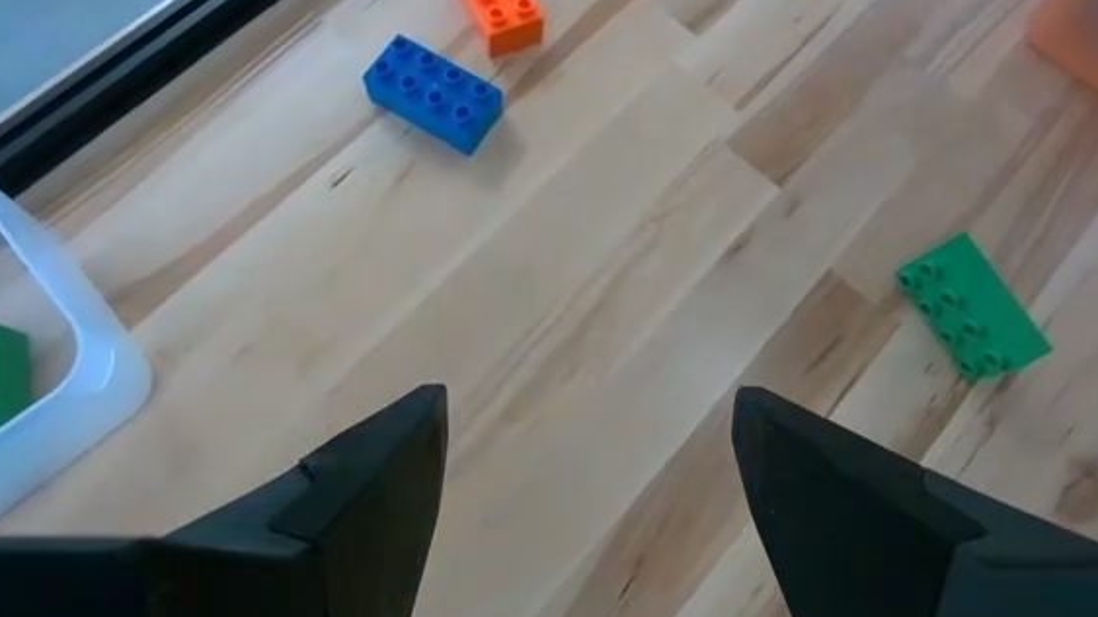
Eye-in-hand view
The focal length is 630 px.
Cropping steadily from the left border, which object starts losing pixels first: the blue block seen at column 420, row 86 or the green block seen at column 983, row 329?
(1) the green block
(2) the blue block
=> (2) the blue block
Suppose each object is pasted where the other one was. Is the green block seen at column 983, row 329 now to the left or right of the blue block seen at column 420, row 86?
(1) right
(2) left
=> (2) left
